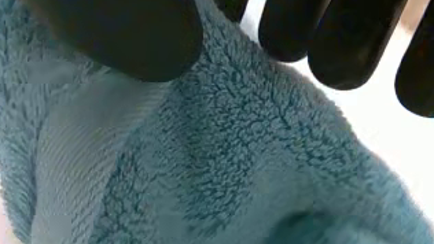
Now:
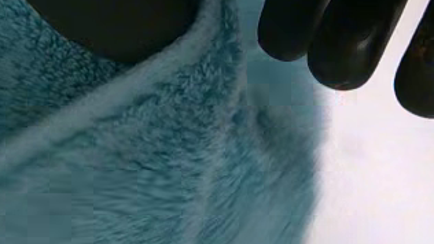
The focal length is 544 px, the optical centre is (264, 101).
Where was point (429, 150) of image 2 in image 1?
out of view
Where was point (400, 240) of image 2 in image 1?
out of view
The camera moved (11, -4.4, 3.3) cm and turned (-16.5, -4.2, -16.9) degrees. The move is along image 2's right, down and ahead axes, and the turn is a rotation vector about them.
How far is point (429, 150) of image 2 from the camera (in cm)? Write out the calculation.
Match in image 1: out of view, so can't triangulate
Depth by eye ≈ 45.0 cm
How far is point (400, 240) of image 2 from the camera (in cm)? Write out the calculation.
Match in image 1: out of view, so can't triangulate
Depth by eye ≈ 37.5 cm
